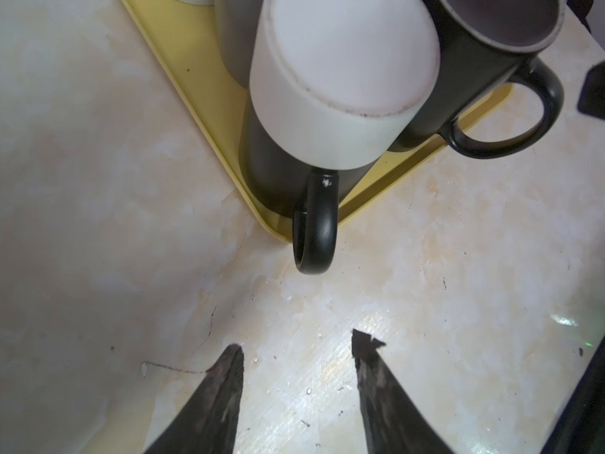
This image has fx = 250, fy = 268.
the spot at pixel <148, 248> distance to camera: 15.9 cm
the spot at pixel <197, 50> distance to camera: 18.0 cm
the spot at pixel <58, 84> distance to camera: 16.0 cm
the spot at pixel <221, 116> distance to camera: 17.8 cm
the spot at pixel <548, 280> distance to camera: 22.5 cm
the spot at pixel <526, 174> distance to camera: 23.7 cm
